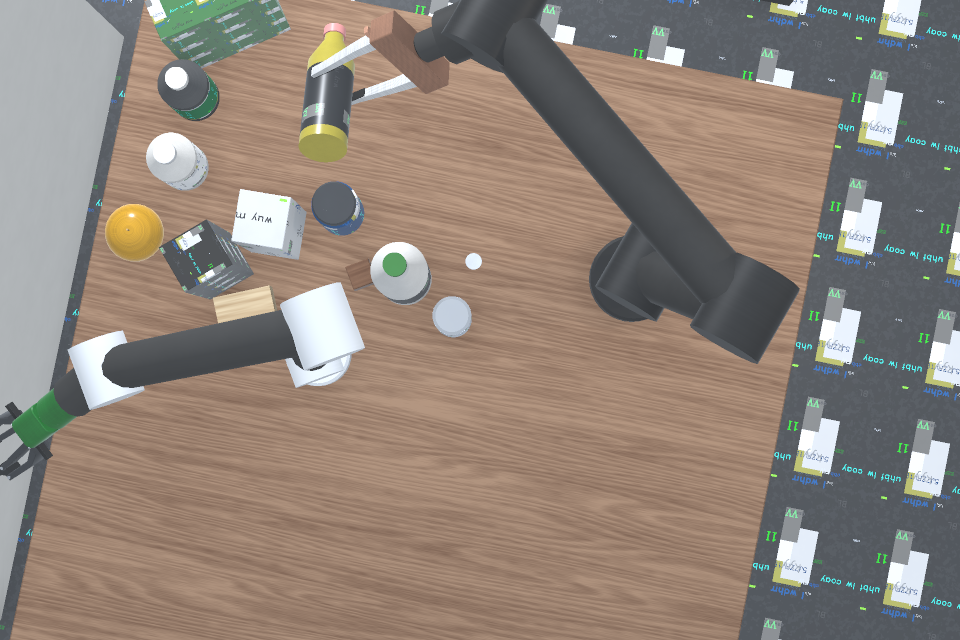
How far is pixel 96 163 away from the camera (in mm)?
3033

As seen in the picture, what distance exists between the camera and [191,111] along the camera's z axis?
2196 mm

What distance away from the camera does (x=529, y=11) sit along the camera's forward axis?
1.911m

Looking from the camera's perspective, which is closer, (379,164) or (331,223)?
(331,223)

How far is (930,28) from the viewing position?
3051 millimetres

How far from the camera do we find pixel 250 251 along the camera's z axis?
2253mm

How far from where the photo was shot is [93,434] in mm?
2258

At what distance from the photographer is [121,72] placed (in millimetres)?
3046

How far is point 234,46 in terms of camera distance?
7.339ft

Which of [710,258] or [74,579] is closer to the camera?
[710,258]

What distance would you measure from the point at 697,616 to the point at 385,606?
449 millimetres

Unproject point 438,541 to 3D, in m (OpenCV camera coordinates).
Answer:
(-0.060, 0.319, 2.253)

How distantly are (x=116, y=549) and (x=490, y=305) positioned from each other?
643 mm

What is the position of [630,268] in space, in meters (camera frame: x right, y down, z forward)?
(0.196, -0.067, 2.041)

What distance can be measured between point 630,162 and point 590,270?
38.8cm

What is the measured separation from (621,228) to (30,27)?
100.1 centimetres

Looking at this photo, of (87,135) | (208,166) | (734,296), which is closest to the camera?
(734,296)
